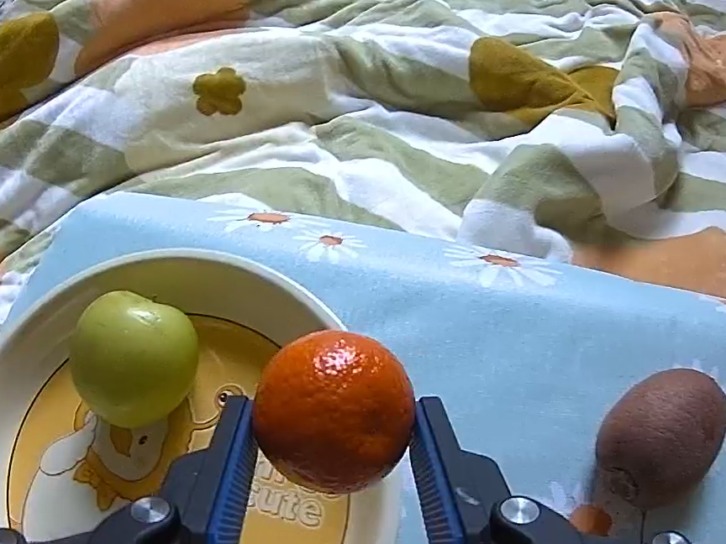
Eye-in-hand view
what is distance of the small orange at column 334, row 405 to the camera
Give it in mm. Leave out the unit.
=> 106
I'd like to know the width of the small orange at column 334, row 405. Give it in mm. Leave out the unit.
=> 35
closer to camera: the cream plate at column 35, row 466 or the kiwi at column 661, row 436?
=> kiwi
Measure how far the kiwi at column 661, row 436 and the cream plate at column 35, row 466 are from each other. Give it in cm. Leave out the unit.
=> 26.9
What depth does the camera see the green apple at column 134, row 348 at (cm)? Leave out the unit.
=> 18.3
